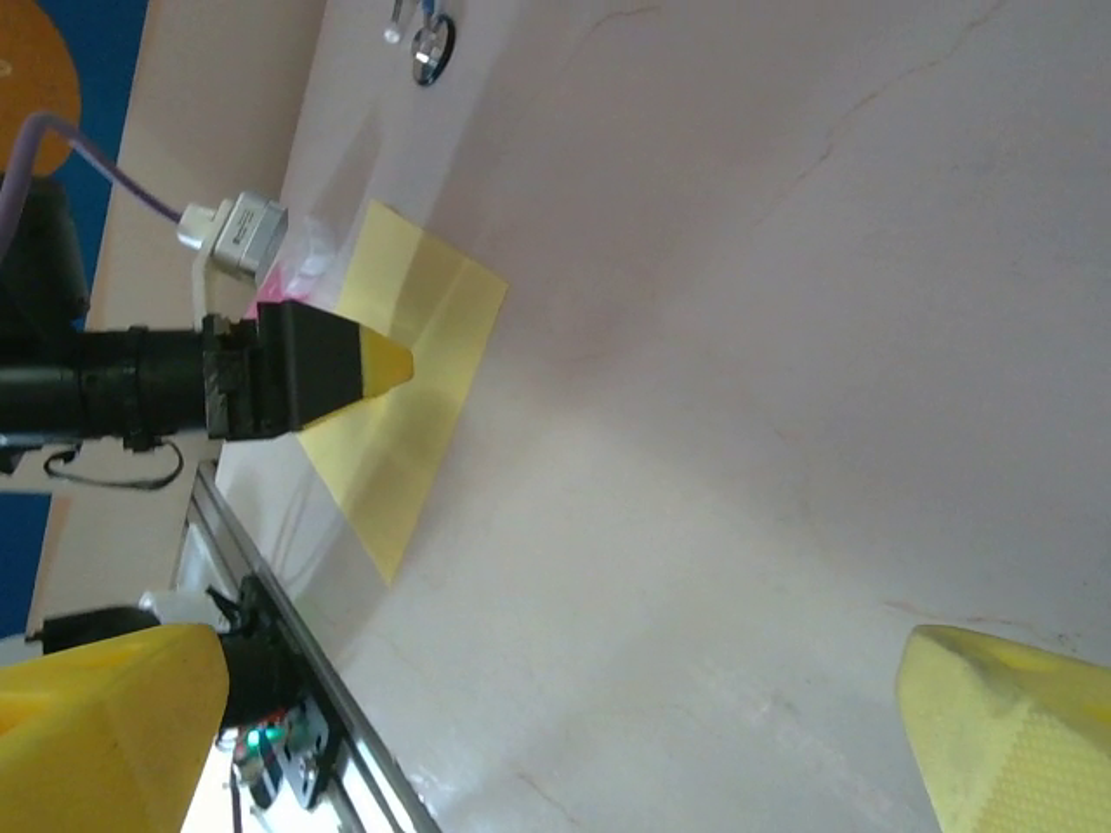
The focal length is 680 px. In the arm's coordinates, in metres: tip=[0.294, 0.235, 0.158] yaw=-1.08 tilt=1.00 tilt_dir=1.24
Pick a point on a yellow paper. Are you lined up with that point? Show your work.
Yellow paper: pixel (414, 290)
Going straight down, the gripper lands at: (934, 607)
Offset right in the picture ≈ -0.290 m
Offset up in the picture ≈ 0.179 m
Picture right, in the arm's axes = (cos(yaw), sin(yaw)) = (cos(-1.08), sin(-1.08)) = (0.471, -0.882)
Picture up, in the arm's axes = (-sin(yaw), cos(yaw)) = (0.882, 0.471)
Move = offset right × picture right + offset up × picture up = -0.290 × (0.471, -0.882) + 0.179 × (0.882, 0.471) = (0.021, 0.340) m
Target = tip + move = (0.294, 0.235) + (0.021, 0.340) = (0.315, 0.575) m
Distance to move = √(0.021² + 0.340²) = 0.341 m
Lined up (within 0.02 m)? 0.341 ≥ 0.02, so no
